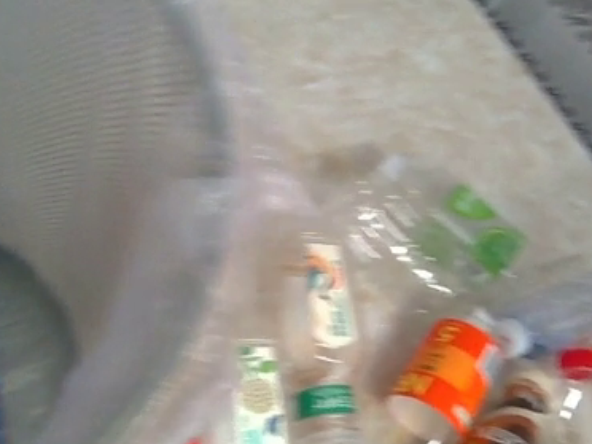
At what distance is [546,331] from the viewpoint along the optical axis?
52.4 cm

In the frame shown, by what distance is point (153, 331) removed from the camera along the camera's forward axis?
0.156 metres

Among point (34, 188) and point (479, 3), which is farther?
point (479, 3)

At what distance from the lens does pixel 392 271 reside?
0.542 metres

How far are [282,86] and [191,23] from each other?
0.407 meters

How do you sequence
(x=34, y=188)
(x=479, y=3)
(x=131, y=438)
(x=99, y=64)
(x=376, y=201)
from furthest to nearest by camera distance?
(x=479, y=3), (x=376, y=201), (x=34, y=188), (x=99, y=64), (x=131, y=438)

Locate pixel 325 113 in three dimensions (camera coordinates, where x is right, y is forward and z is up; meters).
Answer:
(0.029, 0.608, 0.105)

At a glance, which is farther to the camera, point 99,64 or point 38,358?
point 38,358

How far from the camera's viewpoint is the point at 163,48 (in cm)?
20.9

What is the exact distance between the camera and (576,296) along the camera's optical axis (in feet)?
1.807

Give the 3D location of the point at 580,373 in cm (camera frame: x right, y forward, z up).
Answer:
(23.6, 51.5, -12.5)

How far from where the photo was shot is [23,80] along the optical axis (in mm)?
262

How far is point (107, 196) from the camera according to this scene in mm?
279

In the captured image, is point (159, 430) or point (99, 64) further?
point (99, 64)

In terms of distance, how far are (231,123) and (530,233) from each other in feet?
1.691

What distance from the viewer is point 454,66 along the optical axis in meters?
0.723

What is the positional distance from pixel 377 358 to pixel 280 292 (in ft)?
0.351

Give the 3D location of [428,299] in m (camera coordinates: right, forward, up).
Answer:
(0.115, 0.542, -0.068)

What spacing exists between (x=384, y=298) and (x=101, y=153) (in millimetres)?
319

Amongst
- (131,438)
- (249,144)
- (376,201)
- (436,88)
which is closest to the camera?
(131,438)

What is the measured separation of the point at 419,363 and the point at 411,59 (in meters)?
0.376

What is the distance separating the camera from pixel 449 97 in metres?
0.690

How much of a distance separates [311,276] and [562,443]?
0.253 m
